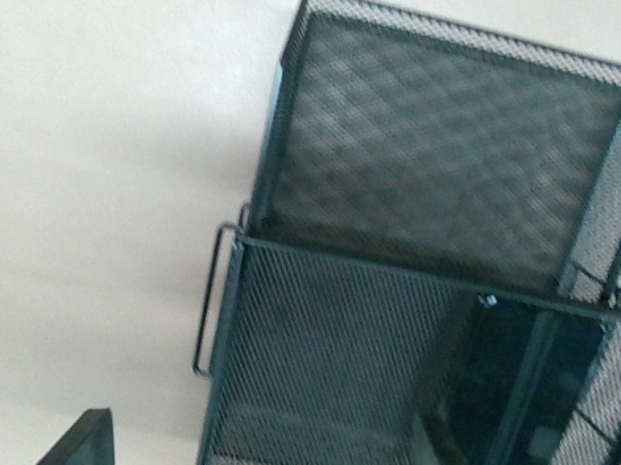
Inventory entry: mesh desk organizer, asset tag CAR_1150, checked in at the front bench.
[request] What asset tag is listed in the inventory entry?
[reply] CAR_1150
[request] From where this photo was taken, how far away is the point near [530, 394]? Give it in centimetres. Leave out the unit.
[reply] 28.3
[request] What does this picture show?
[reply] A dark metal mesh organizer with open compartments and a wire handle on its side sits on a pale surface, with a dark object poking in at the bottom left corner.
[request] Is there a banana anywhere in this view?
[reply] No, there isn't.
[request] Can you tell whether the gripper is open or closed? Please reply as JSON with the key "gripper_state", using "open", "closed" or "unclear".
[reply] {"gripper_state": "unclear"}
